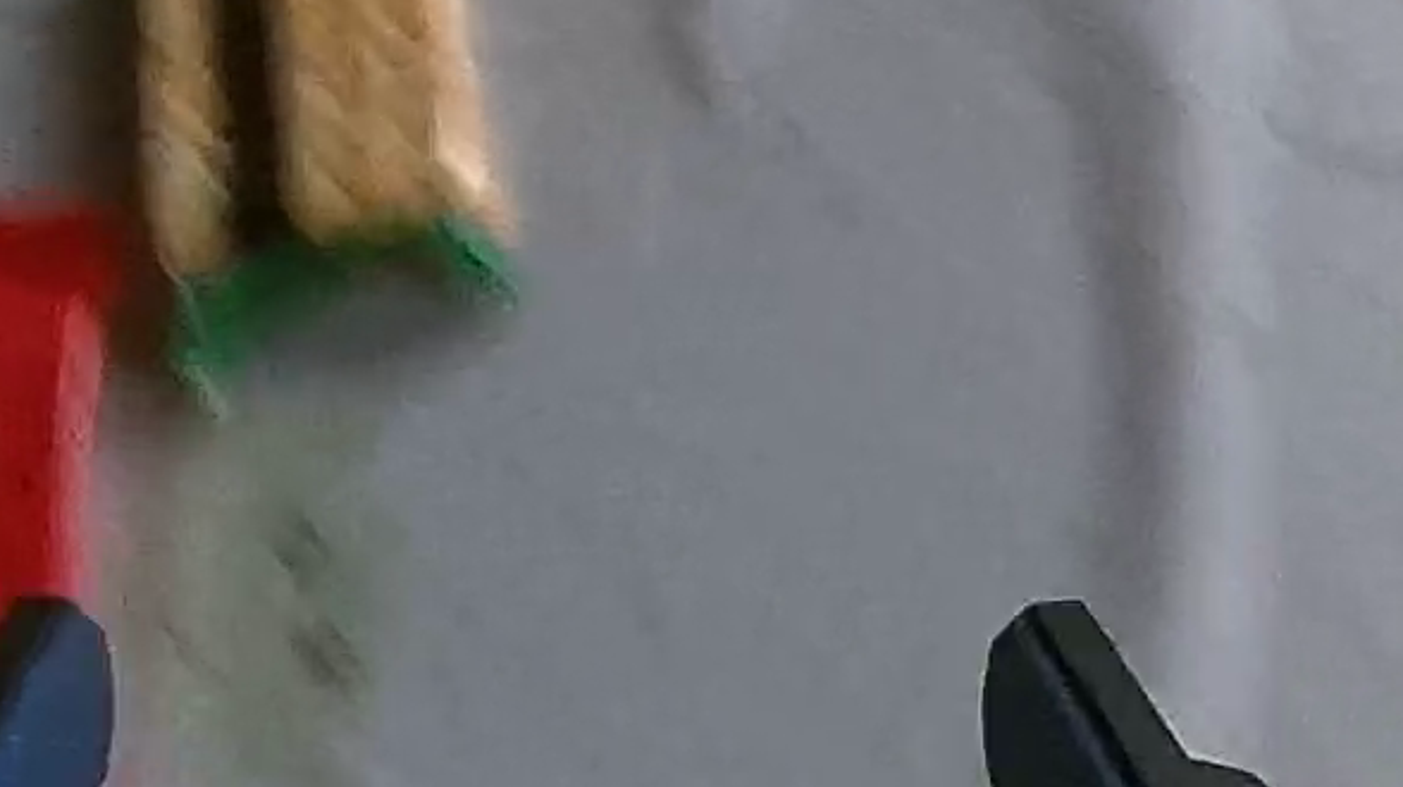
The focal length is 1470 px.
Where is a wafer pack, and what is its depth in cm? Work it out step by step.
Position in the image: (318, 34)
Edge pixels: (134, 100), (479, 36)
Size in the image = √((479 - 134)² + (100 - 36)²) = 351 px
Actual size ≈ 5.1 cm
Distance from the camera = focal length · actual size / size in the image = 1470 · 5.1 / 351 = 21.4 cm
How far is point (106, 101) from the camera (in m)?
0.228
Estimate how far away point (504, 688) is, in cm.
17.8
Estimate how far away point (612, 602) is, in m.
0.182
